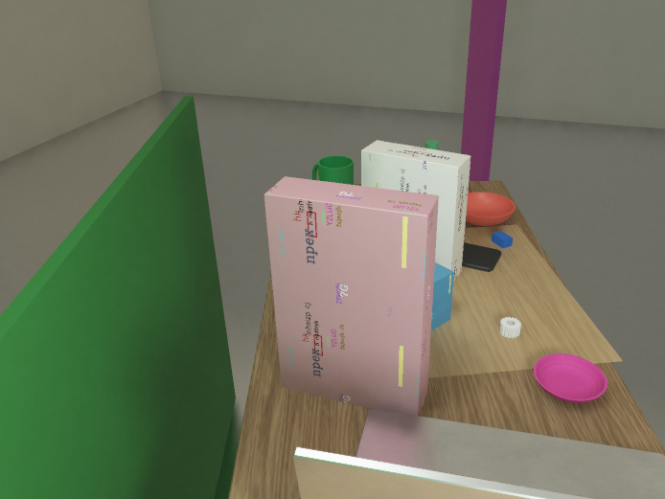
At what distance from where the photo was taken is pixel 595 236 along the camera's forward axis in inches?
99.99

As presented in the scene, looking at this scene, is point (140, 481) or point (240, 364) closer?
point (140, 481)

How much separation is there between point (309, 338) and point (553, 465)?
0.317 meters

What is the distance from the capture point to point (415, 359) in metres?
0.716

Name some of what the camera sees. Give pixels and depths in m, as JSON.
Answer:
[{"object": "box", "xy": [353, 290], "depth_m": 0.701}, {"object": "gear", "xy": [510, 327], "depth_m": 0.893}, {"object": "bowl", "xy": [570, 377], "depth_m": 0.813}, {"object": "block", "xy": [501, 239], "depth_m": 1.128}]

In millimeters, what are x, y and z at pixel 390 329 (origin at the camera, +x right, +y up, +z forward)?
(68, -94, 709)

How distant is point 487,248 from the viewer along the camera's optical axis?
3.664ft

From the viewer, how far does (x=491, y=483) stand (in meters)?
0.410

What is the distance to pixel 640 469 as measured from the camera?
66.9 centimetres

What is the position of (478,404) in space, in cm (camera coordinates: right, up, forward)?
(18.8, -20.0, 78.1)

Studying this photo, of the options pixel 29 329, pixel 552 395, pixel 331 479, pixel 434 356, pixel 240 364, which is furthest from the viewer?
pixel 240 364

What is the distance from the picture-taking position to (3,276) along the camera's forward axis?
2.402m

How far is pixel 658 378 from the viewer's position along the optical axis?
177.2 centimetres

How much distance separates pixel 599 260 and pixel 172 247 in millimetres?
1817

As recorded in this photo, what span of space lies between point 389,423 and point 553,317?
35.4cm

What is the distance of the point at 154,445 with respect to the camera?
103.1 cm

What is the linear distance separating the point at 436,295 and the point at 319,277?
250 millimetres
